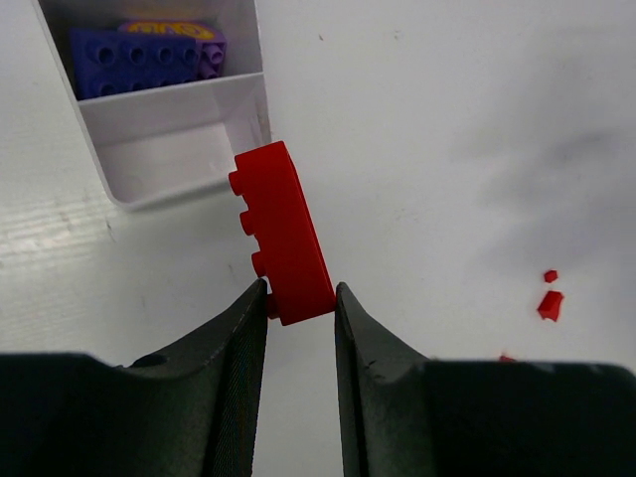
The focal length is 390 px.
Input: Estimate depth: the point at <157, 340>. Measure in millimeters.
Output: 271 mm from the camera.
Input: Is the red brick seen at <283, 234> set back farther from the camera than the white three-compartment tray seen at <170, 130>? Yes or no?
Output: no
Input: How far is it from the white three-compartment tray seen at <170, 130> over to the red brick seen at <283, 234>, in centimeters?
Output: About 17.5 cm apart.
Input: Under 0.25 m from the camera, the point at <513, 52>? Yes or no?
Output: no
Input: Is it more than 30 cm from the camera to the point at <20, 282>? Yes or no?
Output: no
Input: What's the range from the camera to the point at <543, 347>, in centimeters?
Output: The depth is 46.2 cm.
